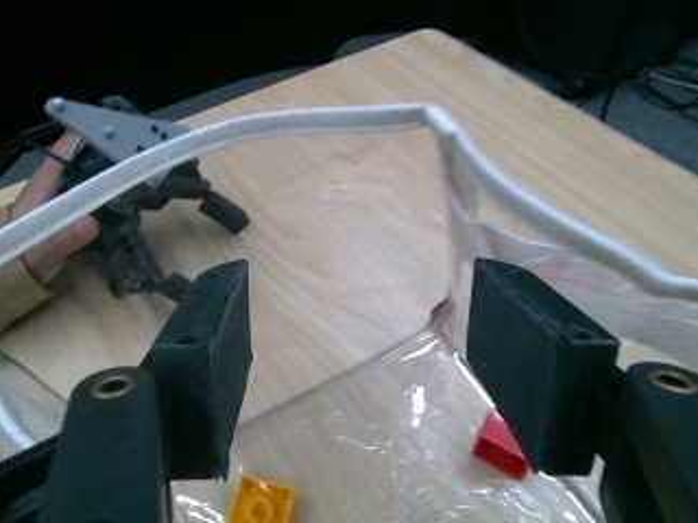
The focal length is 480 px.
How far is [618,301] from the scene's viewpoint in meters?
0.174

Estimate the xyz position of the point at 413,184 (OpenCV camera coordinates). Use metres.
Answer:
(0.059, -0.072, 0.443)

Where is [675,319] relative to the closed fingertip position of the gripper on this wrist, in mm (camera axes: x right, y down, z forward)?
(109, 13, 55)

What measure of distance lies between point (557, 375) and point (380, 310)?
0.286 meters

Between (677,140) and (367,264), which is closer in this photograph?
(367,264)

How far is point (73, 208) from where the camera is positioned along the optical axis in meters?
0.172

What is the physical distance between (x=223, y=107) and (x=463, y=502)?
441 millimetres

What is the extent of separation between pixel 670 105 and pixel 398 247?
1.636 meters

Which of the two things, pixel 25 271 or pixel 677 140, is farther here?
pixel 677 140

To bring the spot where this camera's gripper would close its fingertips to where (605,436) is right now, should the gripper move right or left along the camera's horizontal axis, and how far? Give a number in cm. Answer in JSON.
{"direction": "right", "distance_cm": 3.6}

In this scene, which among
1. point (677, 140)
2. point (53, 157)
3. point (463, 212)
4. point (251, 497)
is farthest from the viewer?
point (677, 140)

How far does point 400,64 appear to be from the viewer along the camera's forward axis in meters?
0.571

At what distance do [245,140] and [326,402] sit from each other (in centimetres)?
18.6

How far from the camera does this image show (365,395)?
1.039ft

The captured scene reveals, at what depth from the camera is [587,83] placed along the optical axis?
1.583m

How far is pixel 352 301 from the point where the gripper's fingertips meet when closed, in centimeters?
25.1

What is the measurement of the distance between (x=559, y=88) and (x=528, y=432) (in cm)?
177.5

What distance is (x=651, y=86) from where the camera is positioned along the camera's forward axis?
5.466ft

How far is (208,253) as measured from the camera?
0.390 metres

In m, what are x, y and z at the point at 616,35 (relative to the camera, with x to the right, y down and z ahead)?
(0.771, -0.655, 1.415)

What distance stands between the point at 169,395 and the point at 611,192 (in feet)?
1.510

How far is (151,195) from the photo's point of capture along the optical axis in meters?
0.342

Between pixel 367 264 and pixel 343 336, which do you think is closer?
pixel 343 336

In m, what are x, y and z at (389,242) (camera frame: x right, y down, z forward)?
(0.033, -0.016, 0.399)

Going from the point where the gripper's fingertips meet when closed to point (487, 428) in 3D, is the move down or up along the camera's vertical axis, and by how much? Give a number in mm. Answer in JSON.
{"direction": "down", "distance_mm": 87}

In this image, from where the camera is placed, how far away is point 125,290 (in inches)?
11.98

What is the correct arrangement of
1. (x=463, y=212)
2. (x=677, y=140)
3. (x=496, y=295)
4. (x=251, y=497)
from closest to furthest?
(x=496, y=295) → (x=463, y=212) → (x=251, y=497) → (x=677, y=140)
